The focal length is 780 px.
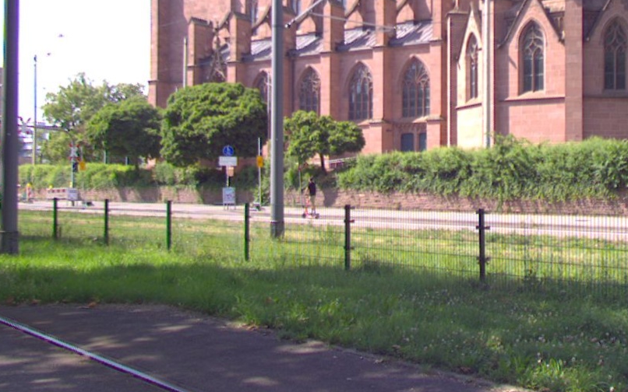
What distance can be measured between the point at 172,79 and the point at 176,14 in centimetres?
650

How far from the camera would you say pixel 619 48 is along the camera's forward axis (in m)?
39.9

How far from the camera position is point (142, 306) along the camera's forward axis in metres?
9.60

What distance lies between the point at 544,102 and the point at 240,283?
110 feet

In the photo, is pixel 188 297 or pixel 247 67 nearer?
pixel 188 297

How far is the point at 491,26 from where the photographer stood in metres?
42.2

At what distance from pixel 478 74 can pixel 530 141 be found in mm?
5367

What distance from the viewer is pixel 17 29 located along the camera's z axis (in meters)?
15.5

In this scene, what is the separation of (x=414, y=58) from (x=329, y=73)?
7288 mm

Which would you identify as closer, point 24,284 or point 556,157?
point 24,284

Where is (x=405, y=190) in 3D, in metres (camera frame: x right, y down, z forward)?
(4.82, -0.30, 40.20)

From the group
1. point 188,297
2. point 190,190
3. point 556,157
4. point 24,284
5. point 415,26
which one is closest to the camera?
point 188,297

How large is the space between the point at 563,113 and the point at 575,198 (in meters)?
8.64

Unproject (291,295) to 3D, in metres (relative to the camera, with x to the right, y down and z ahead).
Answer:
(-0.24, 1.19, 9.69)

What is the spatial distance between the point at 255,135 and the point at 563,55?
20724 mm

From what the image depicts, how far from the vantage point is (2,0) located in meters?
15.3

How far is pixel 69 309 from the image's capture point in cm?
957

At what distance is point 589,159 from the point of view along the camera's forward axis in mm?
32023

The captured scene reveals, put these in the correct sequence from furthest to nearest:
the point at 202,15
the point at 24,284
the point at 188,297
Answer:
the point at 202,15 > the point at 24,284 > the point at 188,297

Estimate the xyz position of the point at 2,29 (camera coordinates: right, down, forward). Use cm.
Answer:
(-566, -301, 1530)

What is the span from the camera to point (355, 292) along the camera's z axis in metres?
9.55

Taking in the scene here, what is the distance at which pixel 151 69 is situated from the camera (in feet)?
268

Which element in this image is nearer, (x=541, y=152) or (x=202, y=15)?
(x=541, y=152)
